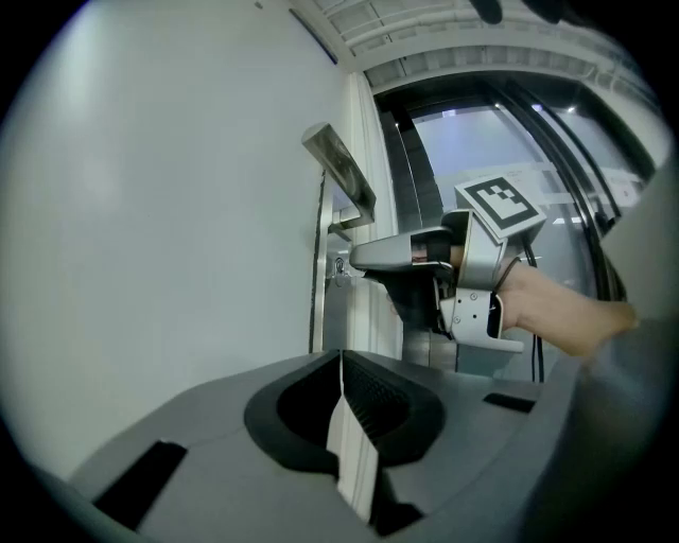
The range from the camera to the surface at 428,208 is 24 inches.
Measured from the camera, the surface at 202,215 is 3 inches away.
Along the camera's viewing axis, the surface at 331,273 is 7 inches out.
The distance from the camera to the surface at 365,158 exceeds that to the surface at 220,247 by 8 inches.
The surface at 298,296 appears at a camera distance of 6 inches.
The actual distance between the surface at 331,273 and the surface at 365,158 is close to 11 inches.
